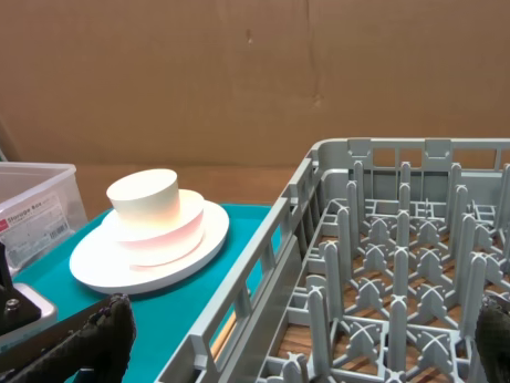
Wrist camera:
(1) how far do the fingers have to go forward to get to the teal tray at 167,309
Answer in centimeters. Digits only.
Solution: 20
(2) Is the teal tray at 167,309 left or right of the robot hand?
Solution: left
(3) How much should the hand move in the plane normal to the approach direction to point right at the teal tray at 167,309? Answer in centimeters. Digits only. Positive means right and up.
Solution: (-13, -19)
